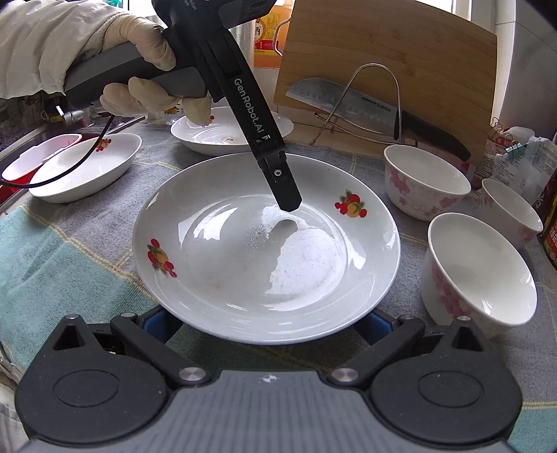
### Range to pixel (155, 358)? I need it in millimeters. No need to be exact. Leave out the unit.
61

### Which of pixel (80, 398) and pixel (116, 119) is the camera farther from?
pixel (116, 119)

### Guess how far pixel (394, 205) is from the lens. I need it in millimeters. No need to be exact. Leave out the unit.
276

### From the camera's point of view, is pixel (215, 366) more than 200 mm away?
No.

